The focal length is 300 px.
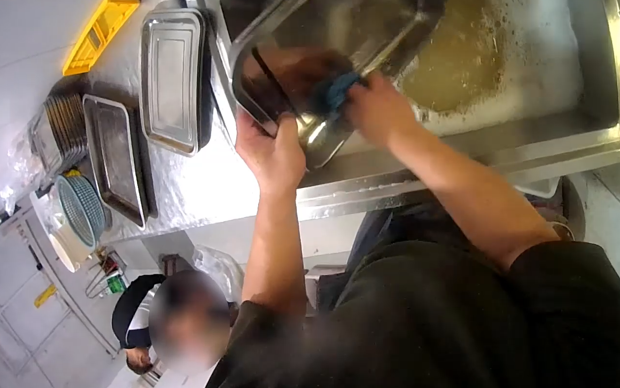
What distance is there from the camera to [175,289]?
2086mm

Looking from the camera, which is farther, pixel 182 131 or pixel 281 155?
pixel 182 131

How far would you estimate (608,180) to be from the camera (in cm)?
54.5

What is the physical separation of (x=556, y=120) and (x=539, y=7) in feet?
0.834

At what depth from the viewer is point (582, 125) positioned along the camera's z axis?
45.3 cm

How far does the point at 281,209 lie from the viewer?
0.349 m

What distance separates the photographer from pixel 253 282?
386mm

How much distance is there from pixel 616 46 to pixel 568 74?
19.1 cm

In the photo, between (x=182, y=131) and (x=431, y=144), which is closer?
(x=431, y=144)

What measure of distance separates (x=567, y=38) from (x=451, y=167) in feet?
1.463

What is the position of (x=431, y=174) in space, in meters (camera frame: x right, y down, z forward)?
(0.150, -0.023, 0.351)

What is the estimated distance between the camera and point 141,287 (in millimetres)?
1899

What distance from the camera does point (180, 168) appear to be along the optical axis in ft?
2.276

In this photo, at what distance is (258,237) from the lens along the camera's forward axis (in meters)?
0.374

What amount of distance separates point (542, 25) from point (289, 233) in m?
0.613

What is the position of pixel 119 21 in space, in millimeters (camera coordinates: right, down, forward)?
(-515, -420, 559)

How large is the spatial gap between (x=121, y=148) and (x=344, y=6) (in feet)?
2.518

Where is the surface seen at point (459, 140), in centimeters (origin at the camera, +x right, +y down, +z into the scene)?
(31.3, -11.0, 56.6)

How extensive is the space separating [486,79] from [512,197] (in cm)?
33.2

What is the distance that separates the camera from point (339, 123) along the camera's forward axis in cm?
45.7
